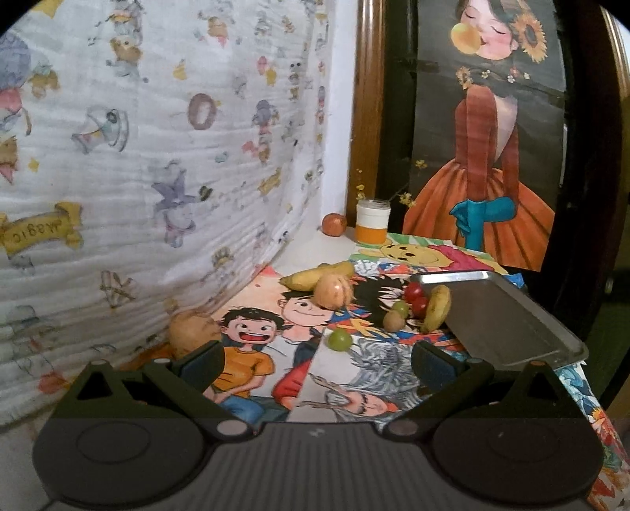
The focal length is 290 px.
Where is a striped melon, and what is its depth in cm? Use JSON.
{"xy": [334, 290], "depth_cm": 38.0}
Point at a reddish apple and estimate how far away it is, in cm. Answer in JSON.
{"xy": [335, 224], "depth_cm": 73.6}
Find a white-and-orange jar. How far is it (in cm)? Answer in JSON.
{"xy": [372, 222], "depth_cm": 68.5}
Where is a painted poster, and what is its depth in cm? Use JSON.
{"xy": [484, 177], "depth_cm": 85.1}
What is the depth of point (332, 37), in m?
0.60
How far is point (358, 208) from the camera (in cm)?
69.8
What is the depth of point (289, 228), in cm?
50.8
